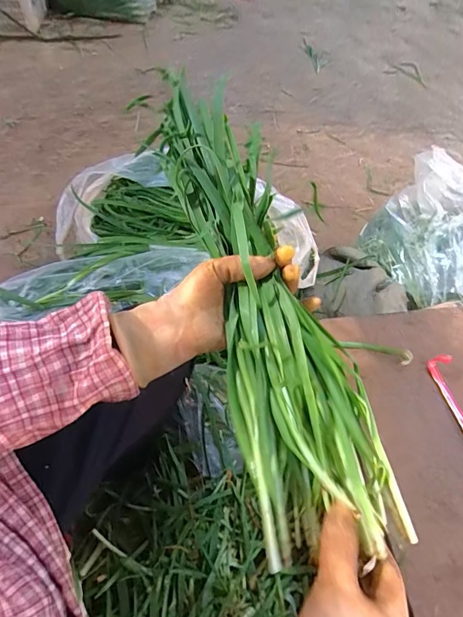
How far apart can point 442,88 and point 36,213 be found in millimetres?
1847

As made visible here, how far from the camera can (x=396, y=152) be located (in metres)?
1.457

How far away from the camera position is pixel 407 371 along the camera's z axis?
51.4 cm

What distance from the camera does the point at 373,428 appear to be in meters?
0.300

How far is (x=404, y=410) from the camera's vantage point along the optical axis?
47.9 centimetres

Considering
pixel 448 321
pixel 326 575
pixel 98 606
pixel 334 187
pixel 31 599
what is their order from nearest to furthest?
1. pixel 326 575
2. pixel 31 599
3. pixel 98 606
4. pixel 448 321
5. pixel 334 187

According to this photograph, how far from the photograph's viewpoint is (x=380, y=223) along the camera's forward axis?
101.0cm

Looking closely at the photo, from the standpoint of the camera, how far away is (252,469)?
0.971 feet

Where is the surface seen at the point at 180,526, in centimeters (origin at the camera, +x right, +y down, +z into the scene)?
(-6.7, 28.7, 50.2)

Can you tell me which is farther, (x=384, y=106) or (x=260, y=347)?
(x=384, y=106)

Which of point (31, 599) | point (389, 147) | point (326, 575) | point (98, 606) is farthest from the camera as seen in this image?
point (389, 147)

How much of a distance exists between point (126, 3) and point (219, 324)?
6.825 ft

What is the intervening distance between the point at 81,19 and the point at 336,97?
1195 millimetres

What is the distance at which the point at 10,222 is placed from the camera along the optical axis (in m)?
1.117

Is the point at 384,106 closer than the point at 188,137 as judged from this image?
No

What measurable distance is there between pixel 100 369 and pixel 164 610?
33.8 centimetres

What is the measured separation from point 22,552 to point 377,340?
467mm

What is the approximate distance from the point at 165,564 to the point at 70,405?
296mm

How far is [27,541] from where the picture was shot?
13.05 inches

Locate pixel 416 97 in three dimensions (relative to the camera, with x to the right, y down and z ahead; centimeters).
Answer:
(82.9, -94.5, 171.1)

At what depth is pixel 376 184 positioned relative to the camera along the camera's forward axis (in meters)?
1.345

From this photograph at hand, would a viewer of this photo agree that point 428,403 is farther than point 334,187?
No

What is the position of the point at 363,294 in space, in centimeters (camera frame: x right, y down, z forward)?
(30.4, -3.3, 87.9)
